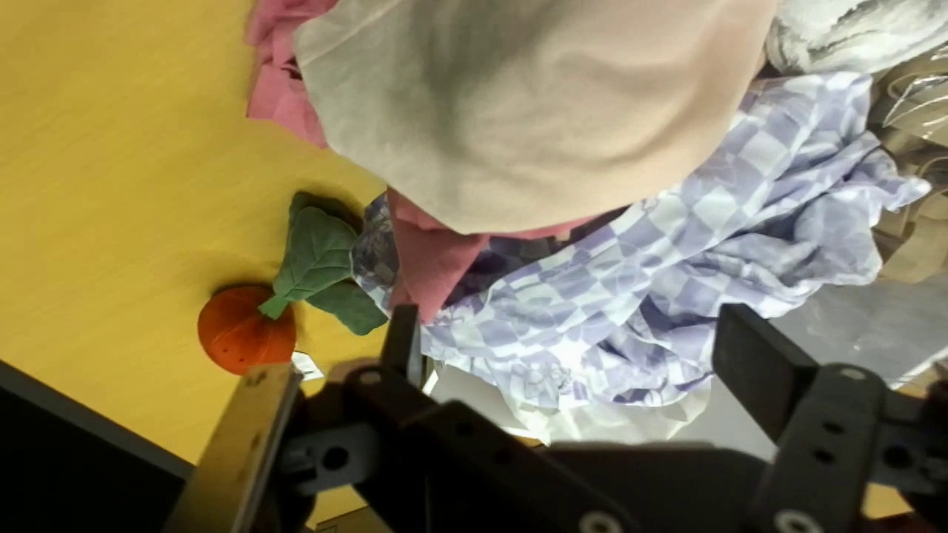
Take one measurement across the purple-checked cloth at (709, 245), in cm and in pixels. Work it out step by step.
True span ≈ 22.0 cm
Edge pixels: (483, 379), (877, 147)
Span in pixels = √((877 - 483)² + (379 - 147)²) = 457 px
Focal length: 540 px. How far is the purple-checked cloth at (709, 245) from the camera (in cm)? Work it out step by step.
Depth = focal length · true span / span in pixels = 540 · 22.0 / 457 = 26.0 cm
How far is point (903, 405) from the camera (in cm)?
11.0
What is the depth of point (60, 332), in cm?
50.9
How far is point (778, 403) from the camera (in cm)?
12.7
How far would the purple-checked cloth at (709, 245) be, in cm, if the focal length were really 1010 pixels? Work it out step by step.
Depth = focal length · true span / span in pixels = 1010 · 22.0 / 457 = 48.6 cm
